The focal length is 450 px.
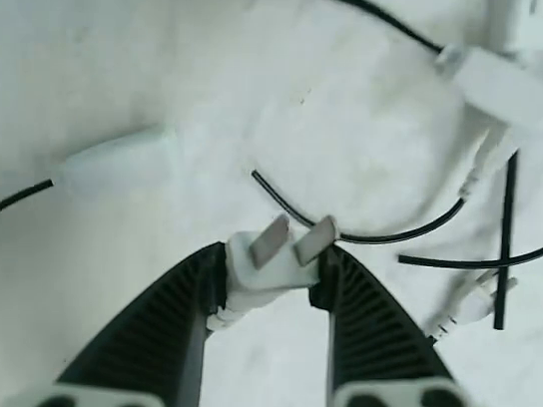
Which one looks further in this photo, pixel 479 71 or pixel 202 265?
pixel 479 71

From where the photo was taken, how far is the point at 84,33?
211 millimetres

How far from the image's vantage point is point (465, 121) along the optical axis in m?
0.23

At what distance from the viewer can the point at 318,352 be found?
25.6 centimetres

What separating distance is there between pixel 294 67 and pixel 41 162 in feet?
0.44

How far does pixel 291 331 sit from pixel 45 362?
0.443 ft

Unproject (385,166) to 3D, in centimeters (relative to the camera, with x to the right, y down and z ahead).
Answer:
(5.9, -1.9, 23.3)

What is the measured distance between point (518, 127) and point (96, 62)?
0.20 metres

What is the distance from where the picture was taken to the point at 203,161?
0.746ft

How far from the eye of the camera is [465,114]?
0.753 feet

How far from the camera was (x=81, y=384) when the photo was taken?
0.08 m

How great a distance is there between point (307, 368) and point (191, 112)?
0.509 feet

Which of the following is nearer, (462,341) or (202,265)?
(202,265)

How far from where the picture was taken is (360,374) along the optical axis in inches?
3.37

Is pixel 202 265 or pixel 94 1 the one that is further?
pixel 94 1

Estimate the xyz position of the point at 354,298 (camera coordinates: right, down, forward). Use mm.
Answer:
(19, 22, 107)

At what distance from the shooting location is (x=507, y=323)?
0.26 meters

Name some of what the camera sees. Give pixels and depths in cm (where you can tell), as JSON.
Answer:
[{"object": "white adapter", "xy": [508, 87], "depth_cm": 19.9}, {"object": "white two-prong plug", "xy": [283, 247]}]
